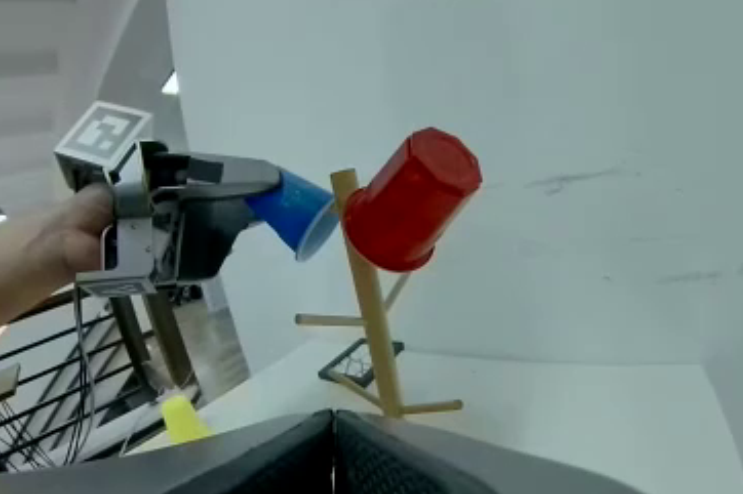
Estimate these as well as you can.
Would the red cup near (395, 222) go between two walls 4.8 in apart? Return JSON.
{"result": true}
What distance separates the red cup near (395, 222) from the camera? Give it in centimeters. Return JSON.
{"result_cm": 18.3}
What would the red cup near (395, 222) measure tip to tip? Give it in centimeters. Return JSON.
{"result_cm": 9.3}
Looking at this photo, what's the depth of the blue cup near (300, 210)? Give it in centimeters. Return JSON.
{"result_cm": 25.2}
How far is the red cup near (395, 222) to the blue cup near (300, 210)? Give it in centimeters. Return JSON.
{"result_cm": 9.7}
